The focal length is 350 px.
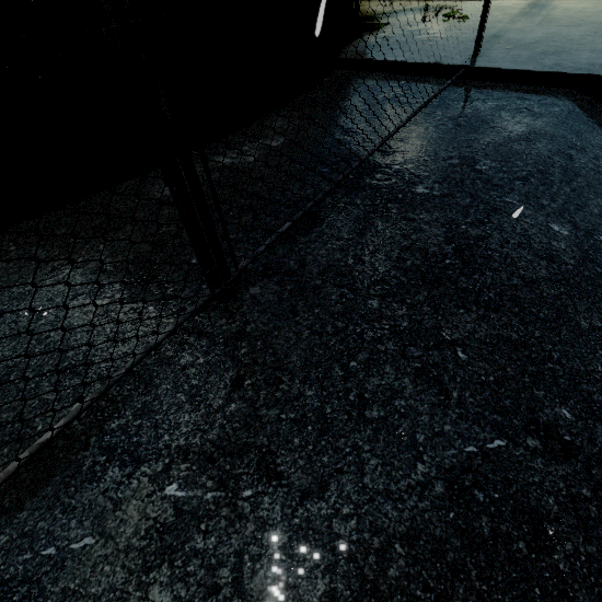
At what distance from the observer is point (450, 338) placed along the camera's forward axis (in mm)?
1759

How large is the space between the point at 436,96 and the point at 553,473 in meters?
3.98

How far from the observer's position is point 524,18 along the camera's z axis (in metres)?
6.11

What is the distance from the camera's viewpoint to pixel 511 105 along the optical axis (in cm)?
381

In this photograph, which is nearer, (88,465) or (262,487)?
(262,487)

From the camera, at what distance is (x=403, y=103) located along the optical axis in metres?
4.15

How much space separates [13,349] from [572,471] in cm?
284

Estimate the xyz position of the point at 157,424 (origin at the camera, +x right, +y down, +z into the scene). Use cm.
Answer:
(-65, 56, 160)

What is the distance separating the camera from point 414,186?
282 cm

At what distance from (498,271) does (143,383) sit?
2086mm

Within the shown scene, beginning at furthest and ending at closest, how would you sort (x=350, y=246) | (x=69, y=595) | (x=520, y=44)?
(x=520, y=44)
(x=350, y=246)
(x=69, y=595)

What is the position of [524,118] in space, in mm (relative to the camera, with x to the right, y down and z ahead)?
(2287, -1854, 3541)

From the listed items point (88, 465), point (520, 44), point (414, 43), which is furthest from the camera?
point (414, 43)

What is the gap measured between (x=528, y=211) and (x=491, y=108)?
200 centimetres

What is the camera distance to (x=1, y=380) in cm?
186

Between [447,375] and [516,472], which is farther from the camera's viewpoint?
[447,375]

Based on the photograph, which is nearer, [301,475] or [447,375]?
[301,475]

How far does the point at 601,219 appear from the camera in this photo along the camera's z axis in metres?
2.59

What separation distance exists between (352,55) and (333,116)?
207 cm

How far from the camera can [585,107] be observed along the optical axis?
3.75m

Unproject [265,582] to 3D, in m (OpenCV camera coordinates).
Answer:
(-0.12, 0.94, 1.15)

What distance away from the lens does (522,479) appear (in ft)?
4.48

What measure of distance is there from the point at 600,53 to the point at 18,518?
6949 mm
